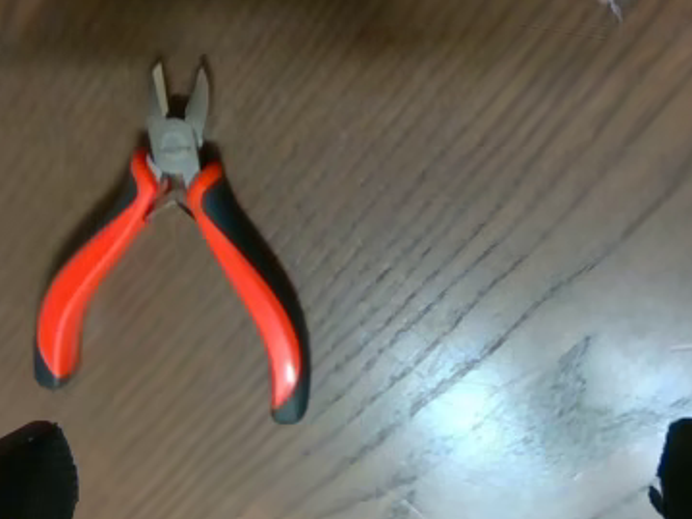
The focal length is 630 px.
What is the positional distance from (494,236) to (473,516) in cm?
9.7

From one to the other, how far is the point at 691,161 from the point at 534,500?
11.7cm

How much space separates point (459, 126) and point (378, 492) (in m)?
0.123

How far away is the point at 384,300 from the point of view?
0.189m

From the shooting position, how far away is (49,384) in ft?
0.649

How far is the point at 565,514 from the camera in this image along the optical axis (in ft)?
0.677

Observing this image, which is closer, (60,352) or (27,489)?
(27,489)

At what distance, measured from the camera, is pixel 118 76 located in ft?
0.576

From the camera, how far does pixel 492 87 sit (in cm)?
16.7

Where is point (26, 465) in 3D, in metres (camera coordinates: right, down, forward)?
(-0.043, 0.028, 0.085)

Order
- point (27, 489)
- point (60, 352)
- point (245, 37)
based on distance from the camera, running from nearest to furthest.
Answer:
point (27, 489)
point (245, 37)
point (60, 352)

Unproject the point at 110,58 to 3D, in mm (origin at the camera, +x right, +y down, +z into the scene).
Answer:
(-66, -56, 174)

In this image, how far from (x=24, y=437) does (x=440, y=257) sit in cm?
12.3

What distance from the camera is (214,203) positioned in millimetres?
176

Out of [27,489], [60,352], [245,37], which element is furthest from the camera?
[60,352]

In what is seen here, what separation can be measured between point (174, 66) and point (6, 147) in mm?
58

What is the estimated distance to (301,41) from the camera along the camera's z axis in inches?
6.62

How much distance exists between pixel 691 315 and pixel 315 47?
0.436 feet

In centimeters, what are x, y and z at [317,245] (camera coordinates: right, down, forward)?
(-0.8, -0.4, 18.5)

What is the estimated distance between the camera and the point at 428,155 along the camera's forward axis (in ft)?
0.572

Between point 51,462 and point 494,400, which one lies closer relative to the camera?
point 51,462

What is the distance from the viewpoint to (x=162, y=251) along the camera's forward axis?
0.191 meters

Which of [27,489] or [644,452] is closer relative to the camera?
[27,489]
